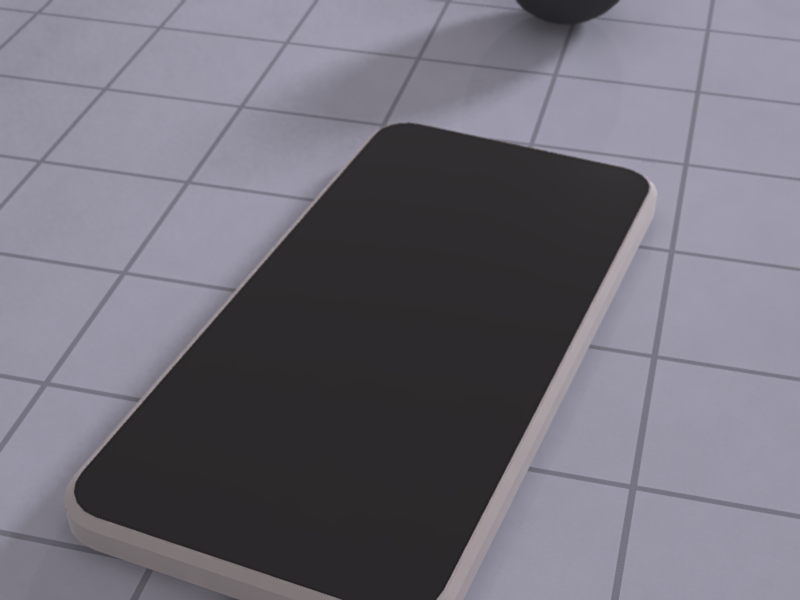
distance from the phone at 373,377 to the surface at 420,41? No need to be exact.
17 cm
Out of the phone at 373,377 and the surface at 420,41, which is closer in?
the phone at 373,377
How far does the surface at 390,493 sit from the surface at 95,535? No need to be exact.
5 cm
